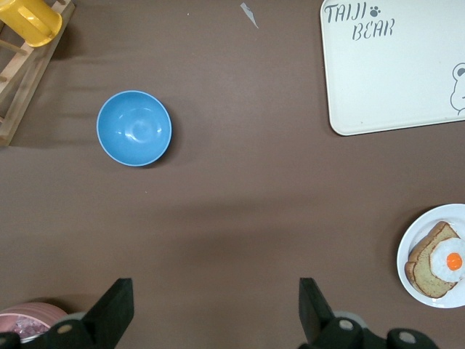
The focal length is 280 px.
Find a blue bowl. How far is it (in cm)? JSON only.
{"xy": [133, 120], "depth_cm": 54.6}
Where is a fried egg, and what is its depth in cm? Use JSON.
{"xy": [447, 254], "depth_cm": 54.8}
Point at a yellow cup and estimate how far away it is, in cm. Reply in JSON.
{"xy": [31, 18], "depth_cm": 44.4}
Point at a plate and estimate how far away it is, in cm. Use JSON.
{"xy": [451, 214], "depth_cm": 56.3}
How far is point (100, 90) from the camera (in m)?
0.549
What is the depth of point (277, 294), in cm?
59.9
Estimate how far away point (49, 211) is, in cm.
57.6
